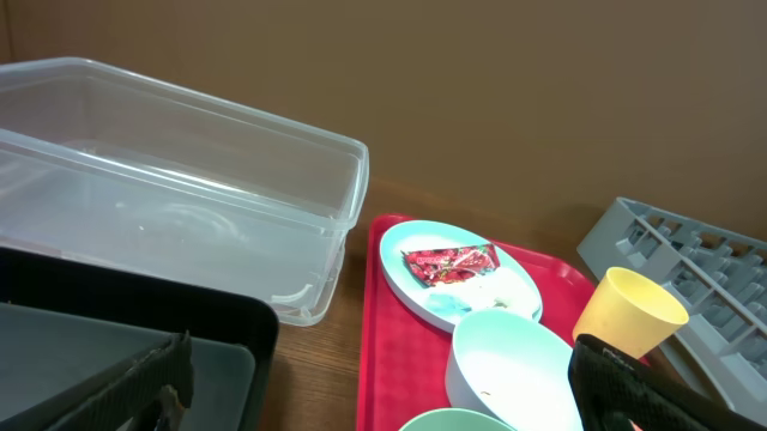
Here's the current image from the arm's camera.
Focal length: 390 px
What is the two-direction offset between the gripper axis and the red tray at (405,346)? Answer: The gripper should go 1.9 cm to the right and 17.3 cm down.
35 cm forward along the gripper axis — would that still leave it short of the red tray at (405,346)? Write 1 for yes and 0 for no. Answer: 0
